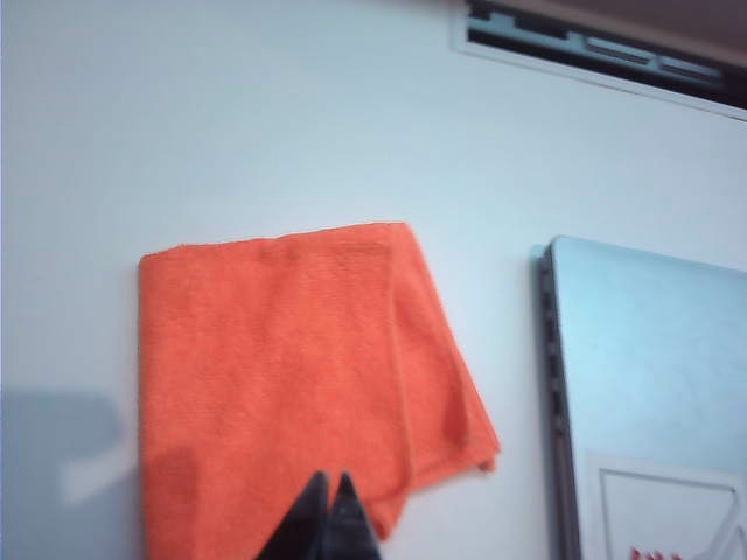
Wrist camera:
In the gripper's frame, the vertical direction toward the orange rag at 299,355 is down.
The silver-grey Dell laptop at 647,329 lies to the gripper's right.
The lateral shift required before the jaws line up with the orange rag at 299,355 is 35 mm to the left.
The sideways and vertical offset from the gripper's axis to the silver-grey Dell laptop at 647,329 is 163 mm to the right and 98 mm down.
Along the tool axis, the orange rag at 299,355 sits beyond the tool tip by 153 mm.
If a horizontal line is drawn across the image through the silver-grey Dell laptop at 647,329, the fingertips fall below it.
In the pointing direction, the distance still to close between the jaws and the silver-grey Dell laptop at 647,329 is 199 mm.
